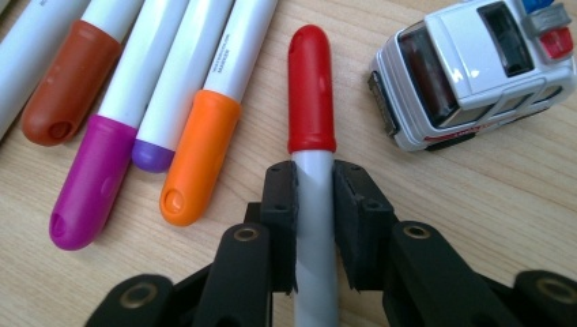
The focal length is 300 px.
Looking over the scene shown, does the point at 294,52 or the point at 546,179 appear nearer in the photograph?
the point at 294,52

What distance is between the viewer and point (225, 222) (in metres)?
0.11

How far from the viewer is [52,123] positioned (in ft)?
0.34

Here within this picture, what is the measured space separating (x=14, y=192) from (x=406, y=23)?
6.72 inches

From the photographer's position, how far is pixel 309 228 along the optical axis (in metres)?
0.08

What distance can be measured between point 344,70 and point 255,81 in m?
0.04

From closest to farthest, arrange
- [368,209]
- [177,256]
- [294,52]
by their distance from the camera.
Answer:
[368,209] < [294,52] < [177,256]

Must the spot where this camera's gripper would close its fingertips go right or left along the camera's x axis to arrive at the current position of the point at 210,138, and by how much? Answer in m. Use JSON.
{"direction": "left", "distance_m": 0.036}

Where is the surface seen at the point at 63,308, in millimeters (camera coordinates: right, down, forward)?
(-84, 54, 109)

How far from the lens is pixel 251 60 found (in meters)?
0.11

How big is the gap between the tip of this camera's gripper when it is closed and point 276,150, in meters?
0.02

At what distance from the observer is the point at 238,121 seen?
0.385 ft

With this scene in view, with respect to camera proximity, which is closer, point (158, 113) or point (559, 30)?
point (559, 30)

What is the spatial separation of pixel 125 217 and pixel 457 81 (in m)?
0.12

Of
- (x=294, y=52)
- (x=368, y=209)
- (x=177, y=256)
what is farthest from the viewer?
(x=177, y=256)

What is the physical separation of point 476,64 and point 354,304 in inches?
3.41

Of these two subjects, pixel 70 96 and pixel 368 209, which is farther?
pixel 70 96

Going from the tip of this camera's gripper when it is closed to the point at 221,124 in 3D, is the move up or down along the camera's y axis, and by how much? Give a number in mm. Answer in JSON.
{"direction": "up", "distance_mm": 20}

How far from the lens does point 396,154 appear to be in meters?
0.11

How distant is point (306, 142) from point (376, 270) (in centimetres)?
3.8

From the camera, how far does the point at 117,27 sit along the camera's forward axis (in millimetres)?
111

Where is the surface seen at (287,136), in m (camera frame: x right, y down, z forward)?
(0.000, -0.010, 0.116)

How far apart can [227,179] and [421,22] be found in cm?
8.3

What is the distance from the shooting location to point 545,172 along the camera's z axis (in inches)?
4.41

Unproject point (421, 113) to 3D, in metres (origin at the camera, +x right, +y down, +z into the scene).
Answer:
(0.040, -0.015, 0.087)

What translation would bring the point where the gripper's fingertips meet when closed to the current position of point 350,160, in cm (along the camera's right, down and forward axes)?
(1.5, -0.8, 0.2)

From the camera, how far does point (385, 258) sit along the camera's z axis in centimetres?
7.2
